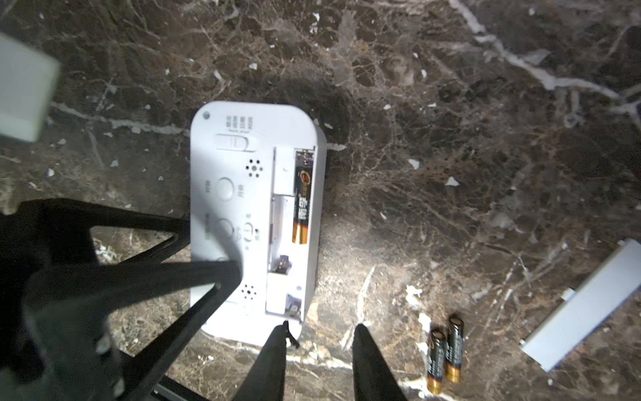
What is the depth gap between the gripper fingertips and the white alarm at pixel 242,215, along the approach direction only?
Approx. 0.052 m.
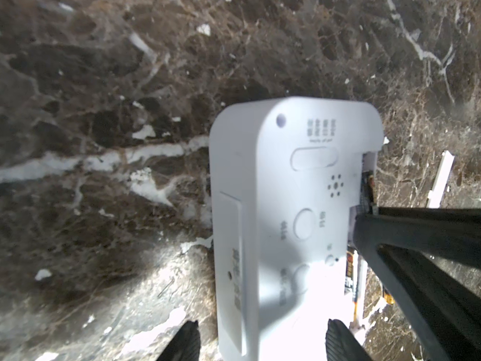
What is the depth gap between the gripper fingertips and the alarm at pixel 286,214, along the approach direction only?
Approx. 0.017 m.
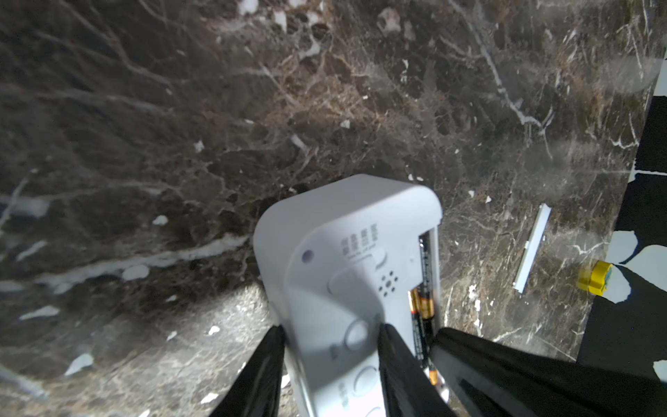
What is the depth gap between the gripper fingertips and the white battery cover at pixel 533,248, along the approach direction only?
Approx. 0.153 m.
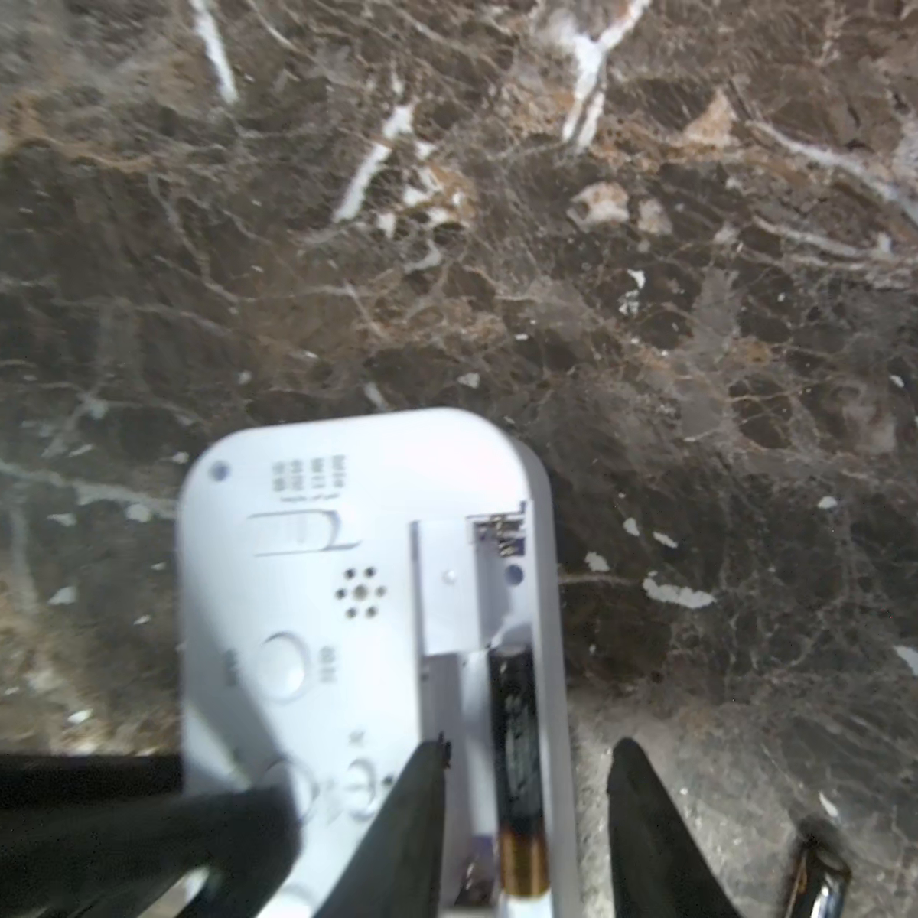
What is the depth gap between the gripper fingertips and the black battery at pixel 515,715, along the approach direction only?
Approx. 0.006 m.
